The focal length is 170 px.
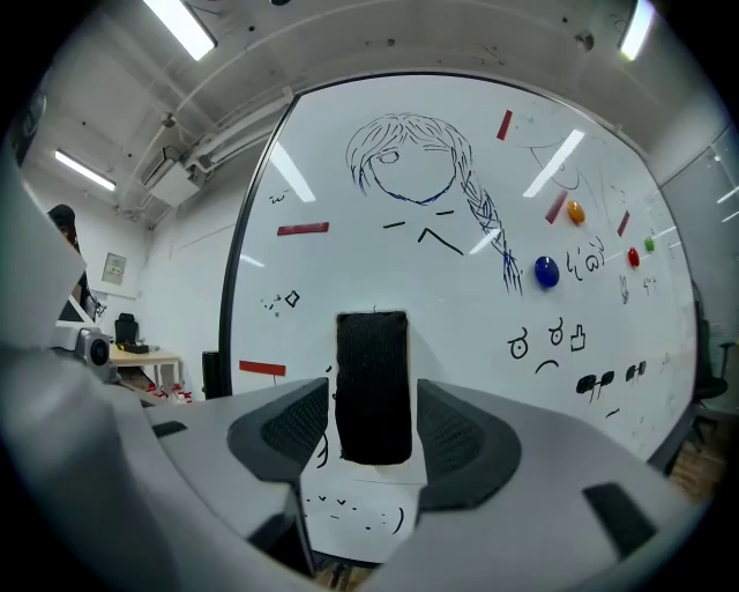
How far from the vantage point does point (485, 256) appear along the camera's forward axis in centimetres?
13.9

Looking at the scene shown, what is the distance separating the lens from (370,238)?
0.522 ft

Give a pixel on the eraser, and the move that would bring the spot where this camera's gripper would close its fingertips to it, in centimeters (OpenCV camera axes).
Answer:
(372, 387), offset (0.7, -0.1, -1.6)

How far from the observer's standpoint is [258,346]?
0.16 metres

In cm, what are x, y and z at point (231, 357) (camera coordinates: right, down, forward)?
(-16.2, 7.3, 16.2)

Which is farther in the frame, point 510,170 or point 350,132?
point 350,132

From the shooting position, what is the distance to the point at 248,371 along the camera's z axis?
0.511ft

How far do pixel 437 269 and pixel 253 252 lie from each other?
20.2 cm

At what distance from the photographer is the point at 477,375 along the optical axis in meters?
0.12

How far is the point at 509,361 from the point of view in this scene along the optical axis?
0.12m

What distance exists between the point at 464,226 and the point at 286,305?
0.19 m

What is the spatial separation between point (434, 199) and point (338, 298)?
13.5 cm

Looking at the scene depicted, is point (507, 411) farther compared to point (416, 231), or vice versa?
point (416, 231)

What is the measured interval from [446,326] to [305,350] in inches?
4.93

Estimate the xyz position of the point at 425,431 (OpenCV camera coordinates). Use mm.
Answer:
(33, 85, 89)

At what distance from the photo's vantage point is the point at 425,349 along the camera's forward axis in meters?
0.13

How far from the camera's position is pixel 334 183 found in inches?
7.06

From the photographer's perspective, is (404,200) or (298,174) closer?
(404,200)
